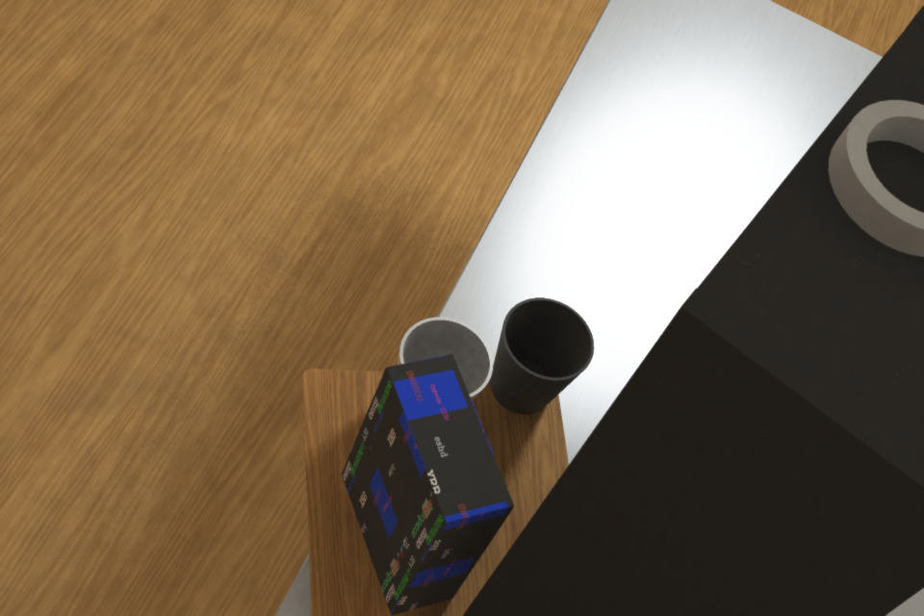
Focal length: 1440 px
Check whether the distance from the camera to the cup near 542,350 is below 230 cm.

Yes.

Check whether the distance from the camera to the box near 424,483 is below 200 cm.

Yes.

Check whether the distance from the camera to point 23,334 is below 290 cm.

Yes.

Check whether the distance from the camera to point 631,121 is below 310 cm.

Yes.

